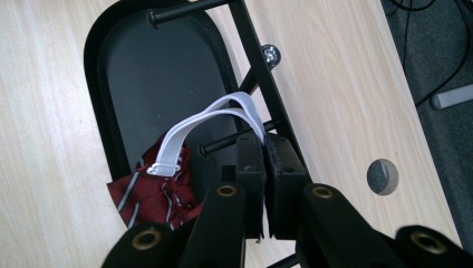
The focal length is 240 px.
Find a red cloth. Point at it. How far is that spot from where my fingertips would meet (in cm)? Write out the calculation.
Where the fingertips would meet: pixel (255, 148), depth ≈ 11.2 cm
Red cloth: pixel (153, 198), depth ≈ 26.0 cm
Ahead = object depth − fingertip depth = 26.0 − 11.2 = 14.8 cm
Right of the fingertips ≈ -9.8 cm
Down from the fingertips ≈ 6.3 cm
Straight-line distance = √(ahead² + right² + down²) = √(14.8² + (-9.8)² + 6.3²) = 18.8 cm
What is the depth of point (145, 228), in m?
0.057
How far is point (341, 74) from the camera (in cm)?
33.4
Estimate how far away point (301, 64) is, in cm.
32.6
